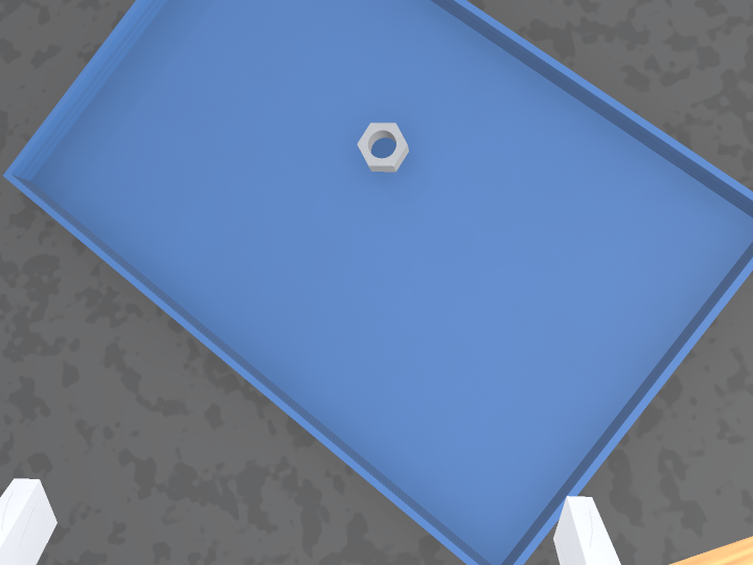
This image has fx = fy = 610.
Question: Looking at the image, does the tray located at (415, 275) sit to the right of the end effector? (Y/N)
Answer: Y.

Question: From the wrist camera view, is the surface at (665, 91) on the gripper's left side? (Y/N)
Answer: N.

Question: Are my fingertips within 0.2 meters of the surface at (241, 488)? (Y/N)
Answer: Y.

